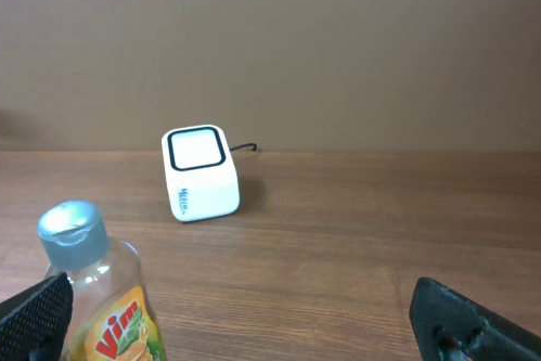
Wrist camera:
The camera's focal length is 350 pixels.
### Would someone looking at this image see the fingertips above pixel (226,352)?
Yes.

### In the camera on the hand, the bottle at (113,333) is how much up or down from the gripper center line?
Down by 9.1 centimetres.

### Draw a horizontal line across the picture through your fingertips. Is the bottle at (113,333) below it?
Yes.

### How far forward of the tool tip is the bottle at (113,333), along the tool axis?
6.3 centimetres.

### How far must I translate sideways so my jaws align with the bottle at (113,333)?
Left by 7.0 centimetres.

